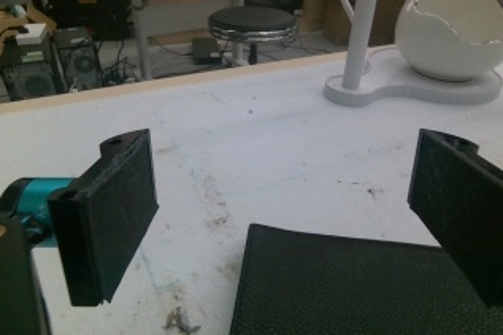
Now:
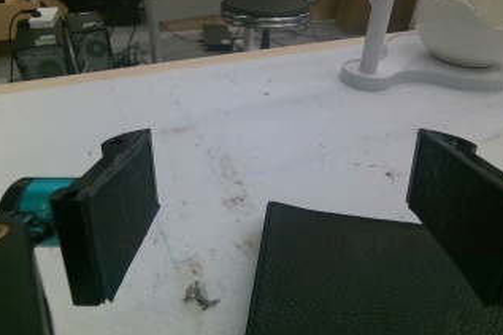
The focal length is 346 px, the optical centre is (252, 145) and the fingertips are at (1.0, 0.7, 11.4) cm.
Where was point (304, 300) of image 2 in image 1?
[283, 325]
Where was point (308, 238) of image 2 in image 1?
[289, 261]
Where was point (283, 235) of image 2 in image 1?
[264, 258]
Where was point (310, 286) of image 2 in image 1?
[290, 310]
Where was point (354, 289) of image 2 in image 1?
[334, 312]
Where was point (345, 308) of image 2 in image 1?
[324, 332]
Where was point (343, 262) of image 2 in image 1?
[323, 285]
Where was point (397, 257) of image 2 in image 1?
[377, 278]
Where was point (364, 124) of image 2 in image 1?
[346, 141]
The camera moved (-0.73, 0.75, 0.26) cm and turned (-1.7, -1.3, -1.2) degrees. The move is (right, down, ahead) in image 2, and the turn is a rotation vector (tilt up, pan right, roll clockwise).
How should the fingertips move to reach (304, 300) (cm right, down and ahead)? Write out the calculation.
Same point in image 1: (283, 325)
Lens distortion: small
Without the rotation = (283, 325) rotated by (1.7, 1.3, 1.2) degrees = (287, 313)
Shift in x = 287 - 304 = -17 px
Pixels from centre = 287 - 252 = 35 px
Depth = (focal length × move right - pixels from centre × move ahead) / shift = (346 × (-0.73) - 35 × 0.26) / (-17) = (-252.58 - 9.1) / (-17) = -261.68 / (-17) = 15.4 cm
Right of the camera = (x - centre x) × depth / focal length = (304 - 252) × 15.4 / 346 = 2.3 cm
Down from the camera = (y - centre y) × depth / focal length = (300 - 145) × 15.4 / 346 = 6.9 cm
Offset = (right, down, depth) - fingertips = (2.3, 6.9, 15.4) - (1.0, 0.7, 11.4) = (1.3, 6.2, 4.0) cm
Between the fingers? no
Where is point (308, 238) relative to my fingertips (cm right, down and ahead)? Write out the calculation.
Same point in image 1: (289, 261)
Lens distortion: small
Without the rotation = (289, 261) rotated by (1.7, 1.3, 1.2) degrees = (294, 251)
Shift in x = 294 - 308 = -14 px
Pixels from centre = 294 - 252 = 42 px
Depth = (focal length × move right - pixels from centre × move ahead) / shift = (346 × (-0.73) - 42 × 0.26) / (-14) = (-252.58 - 10.92) / (-14) = -263.5 / (-14) = 18.8 cm
Right of the camera = (x - centre x) × depth / focal length = (308 - 252) × 18.8 / 346 = 3.0 cm
Down from the camera = (y - centre y) × depth / focal length = (238 - 145) × 18.8 / 346 = 5.1 cm
Offset = (right, down, depth) - fingertips = (3.0, 5.1, 18.8) - (1.0, 0.7, 11.4) = (2.0, 4.4, 7.4) cm
Between the fingers? no
